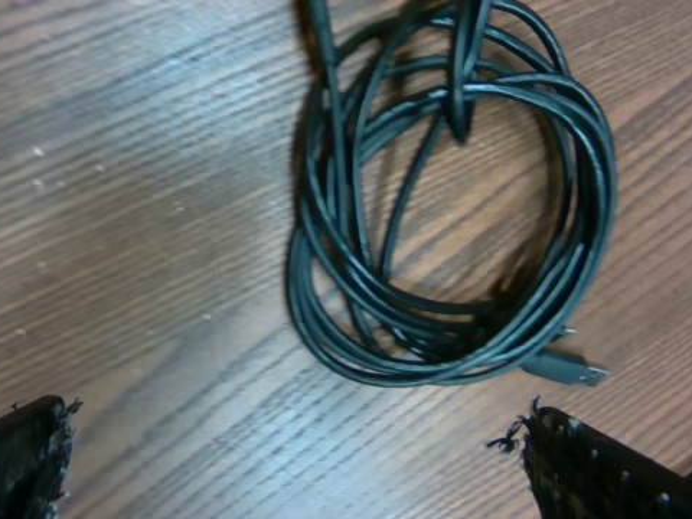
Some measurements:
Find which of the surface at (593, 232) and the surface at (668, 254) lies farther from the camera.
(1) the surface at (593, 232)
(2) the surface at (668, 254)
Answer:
(2)
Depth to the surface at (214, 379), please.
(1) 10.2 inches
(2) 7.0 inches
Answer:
(2)
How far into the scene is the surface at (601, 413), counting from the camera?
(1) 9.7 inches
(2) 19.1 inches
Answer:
(1)
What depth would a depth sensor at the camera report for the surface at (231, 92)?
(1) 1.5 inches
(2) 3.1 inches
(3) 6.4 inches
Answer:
(3)
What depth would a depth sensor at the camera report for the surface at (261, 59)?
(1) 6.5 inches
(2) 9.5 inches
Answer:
(1)
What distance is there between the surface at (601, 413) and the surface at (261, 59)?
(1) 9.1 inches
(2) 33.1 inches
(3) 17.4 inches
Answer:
(1)
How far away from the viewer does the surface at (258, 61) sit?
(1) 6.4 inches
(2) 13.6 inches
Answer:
(1)
